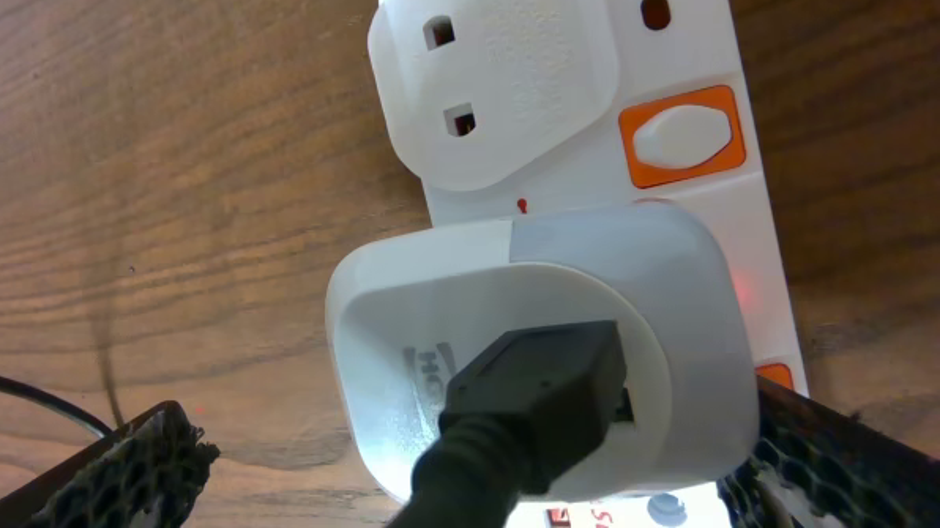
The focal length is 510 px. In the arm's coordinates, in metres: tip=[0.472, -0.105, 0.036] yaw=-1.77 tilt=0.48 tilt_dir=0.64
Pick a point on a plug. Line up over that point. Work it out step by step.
Plug: pixel (492, 55)
Where the gripper would land: (429, 429)
Offset right in the picture ~ 0.006 m
Offset up in the picture ~ 0.071 m
Picture right, in the arm's axes = (cos(yaw), sin(yaw)) = (cos(-1.77), sin(-1.77)) = (-0.198, -0.980)
Picture up, in the arm's axes = (-sin(yaw), cos(yaw)) = (0.980, -0.198)
Move = offset right * picture right + offset up * picture up = 0.006 * (-0.198, -0.980) + 0.071 * (0.980, -0.198) = (0.068, -0.020) m
Goal = tip + move = (0.472, -0.105) + (0.068, -0.020) = (0.540, -0.125) m
Distance to move = sqrt(0.068**2 + (-0.020)**2) = 0.071 m
Already lined up (within 0.02 m)? 0.071 >= 0.02, so no
